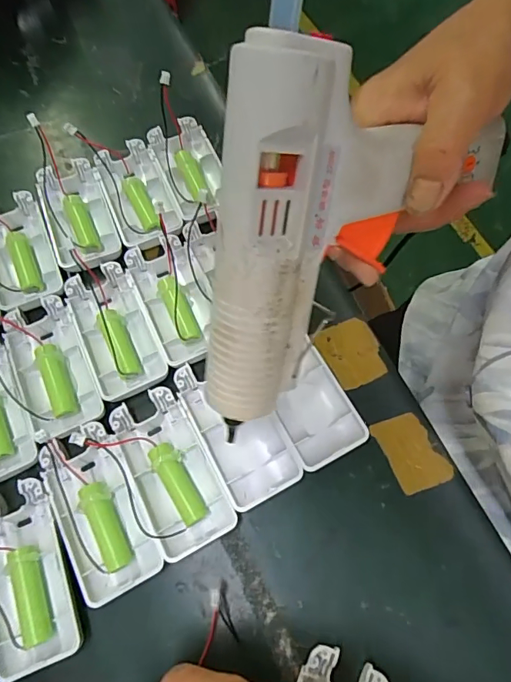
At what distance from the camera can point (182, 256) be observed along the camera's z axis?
0.331m

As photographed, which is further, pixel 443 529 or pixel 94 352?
pixel 94 352

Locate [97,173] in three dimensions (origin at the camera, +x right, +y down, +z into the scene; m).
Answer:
(-0.119, -0.126, 0.350)

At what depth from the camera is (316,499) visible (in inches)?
10.93

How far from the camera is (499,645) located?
24.7cm

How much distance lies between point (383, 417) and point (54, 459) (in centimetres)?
20.2

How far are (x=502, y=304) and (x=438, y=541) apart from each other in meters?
0.138

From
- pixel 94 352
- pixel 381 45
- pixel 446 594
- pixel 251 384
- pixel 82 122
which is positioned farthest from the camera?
pixel 381 45

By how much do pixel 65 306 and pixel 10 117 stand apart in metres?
0.198

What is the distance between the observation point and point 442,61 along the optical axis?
21.3 centimetres

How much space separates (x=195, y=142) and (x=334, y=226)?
0.201 metres

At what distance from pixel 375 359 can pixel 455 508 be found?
9.9 centimetres

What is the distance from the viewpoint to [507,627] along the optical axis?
0.249 m

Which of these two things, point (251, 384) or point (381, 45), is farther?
point (381, 45)

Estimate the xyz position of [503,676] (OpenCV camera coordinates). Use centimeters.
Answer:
(13.0, 17.5, 24.2)

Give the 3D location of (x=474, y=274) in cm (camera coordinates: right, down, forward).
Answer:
(18.1, -5.5, 38.4)

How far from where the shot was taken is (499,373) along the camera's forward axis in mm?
236

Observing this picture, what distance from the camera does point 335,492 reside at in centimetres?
27.8

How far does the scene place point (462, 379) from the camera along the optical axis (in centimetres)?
32.9

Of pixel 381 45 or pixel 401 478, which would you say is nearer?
pixel 401 478

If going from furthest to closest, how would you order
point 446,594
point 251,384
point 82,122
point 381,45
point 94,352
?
point 381,45 > point 82,122 > point 94,352 > point 446,594 > point 251,384

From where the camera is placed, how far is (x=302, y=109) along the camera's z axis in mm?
173

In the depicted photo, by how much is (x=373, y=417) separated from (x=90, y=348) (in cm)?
18.9
